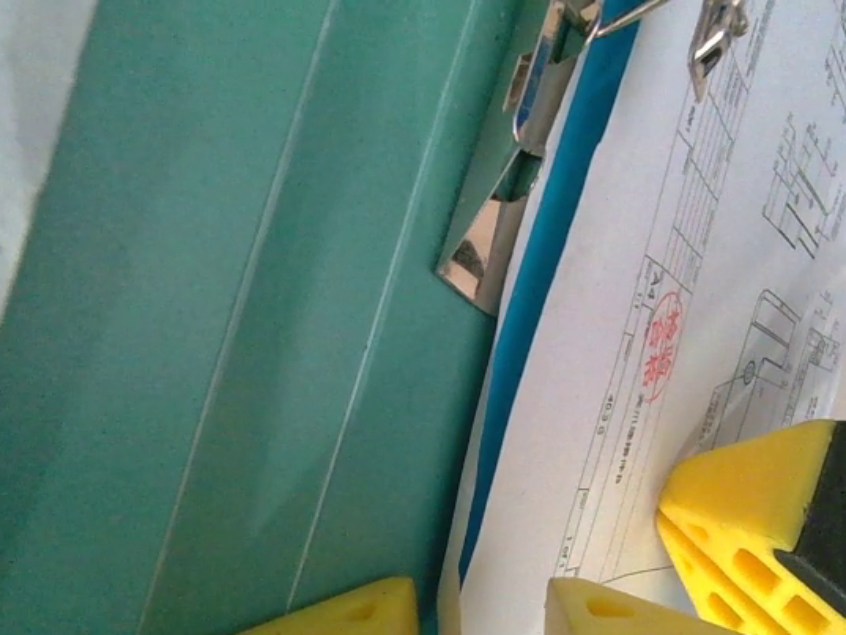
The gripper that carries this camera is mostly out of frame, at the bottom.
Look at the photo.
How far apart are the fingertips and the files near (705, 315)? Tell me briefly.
Something like 0.09 m.
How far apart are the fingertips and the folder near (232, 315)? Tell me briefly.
Something like 0.06 m.
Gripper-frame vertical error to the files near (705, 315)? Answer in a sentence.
It's 0.02 m up in the gripper's frame.
